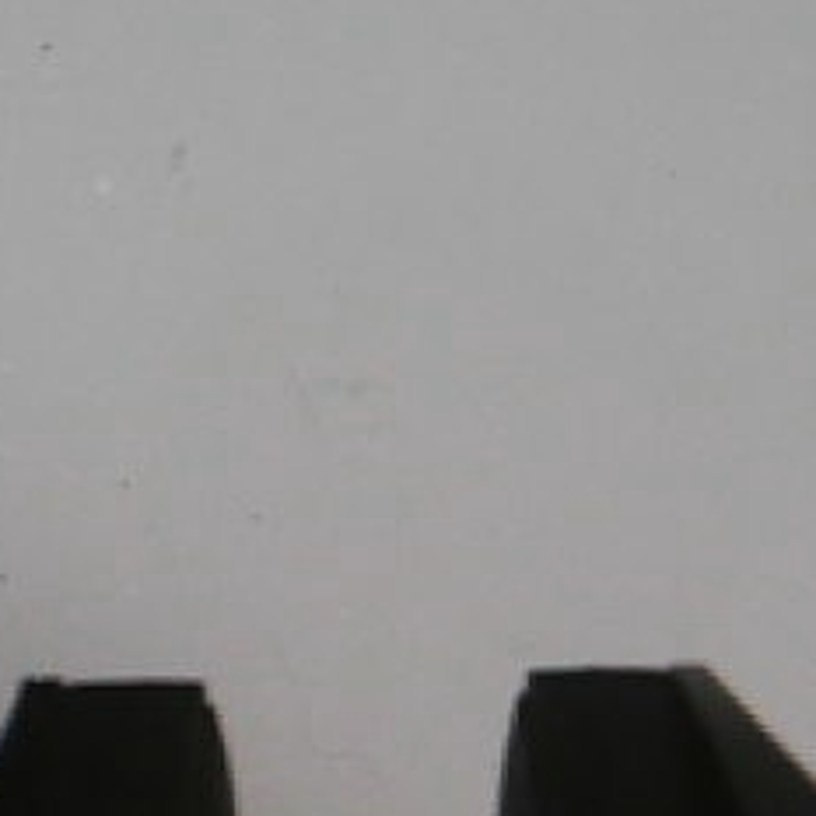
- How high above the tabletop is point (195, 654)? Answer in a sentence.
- Its height is 0.0 cm.
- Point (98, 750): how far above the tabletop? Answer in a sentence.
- It's 20.2 cm up.
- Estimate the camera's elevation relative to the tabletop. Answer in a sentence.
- It's 29.9 cm up.
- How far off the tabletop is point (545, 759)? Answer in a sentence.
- Its height is 20.5 cm.
